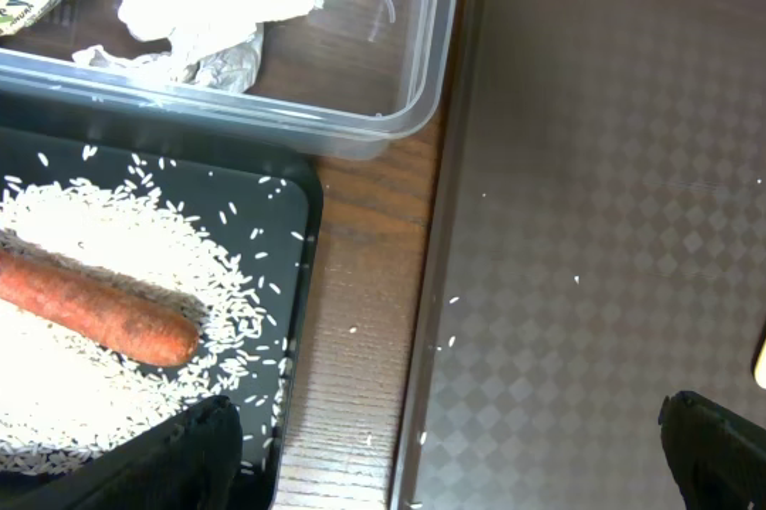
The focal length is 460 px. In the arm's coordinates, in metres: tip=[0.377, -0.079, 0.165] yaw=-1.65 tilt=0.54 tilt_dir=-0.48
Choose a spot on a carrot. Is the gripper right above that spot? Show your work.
Carrot: at (126, 323)
Going straight down, the gripper lands at: (376, 325)
Offset right in the image ≈ -0.118 m
Offset up in the image ≈ 0.005 m
Image right, in the arm's axes = (cos(yaw), sin(yaw)) = (cos(-1.65), sin(-1.65)) = (-0.079, -0.997)
Image up, in the arm's axes = (-sin(yaw), cos(yaw)) = (0.997, -0.079)
Move = offset right × image right + offset up × image up = -0.118 × (-0.079, -0.997) + 0.005 × (0.997, -0.079) = (0.014, 0.117) m
Target = tip + move = (0.377, -0.079) + (0.014, 0.117) = (0.391, 0.038) m
Length of the move = √(0.014² + 0.117²) = 0.118 m
Lined up (within 0.02 m)? 0.118 ≥ 0.02, so no
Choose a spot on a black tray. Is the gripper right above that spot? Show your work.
Black tray: at (653, 114)
Going straight down, the gripper lands at: (376, 325)
Offset right in the image ≈ 0.175 m
Offset up in the image ≈ 0.135 m
Image right, in the arm's axes = (cos(yaw), sin(yaw)) = (cos(-1.65), sin(-1.65)) = (-0.079, -0.997)
Image up, in the arm's axes = (-sin(yaw), cos(yaw)) = (0.997, -0.079)
Move = offset right × image right + offset up × image up = 0.175 × (-0.079, -0.997) + 0.135 × (0.997, -0.079) = (0.121, -0.185) m
Target = tip + move = (0.377, -0.079) + (0.121, -0.185) = (0.498, -0.264) m
Length of the move = √(0.121² + (-0.185)²) = 0.221 m
Lined up (within 0.02 m)? 0.221 ≥ 0.02, so no
